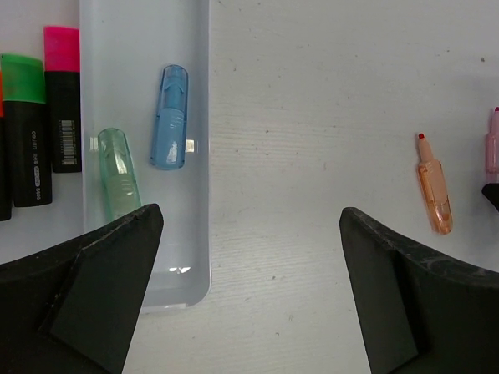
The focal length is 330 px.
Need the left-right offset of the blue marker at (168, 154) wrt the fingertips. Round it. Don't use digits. Left seven centimetres.
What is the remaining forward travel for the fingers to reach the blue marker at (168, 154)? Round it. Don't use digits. Ten centimetres.
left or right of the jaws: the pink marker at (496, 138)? Right.
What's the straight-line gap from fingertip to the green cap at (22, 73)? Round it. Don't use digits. Twenty centimetres.
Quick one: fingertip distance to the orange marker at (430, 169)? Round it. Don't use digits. Twenty-eight centimetres.
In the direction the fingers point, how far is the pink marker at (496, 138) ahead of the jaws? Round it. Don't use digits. Twenty centimetres.
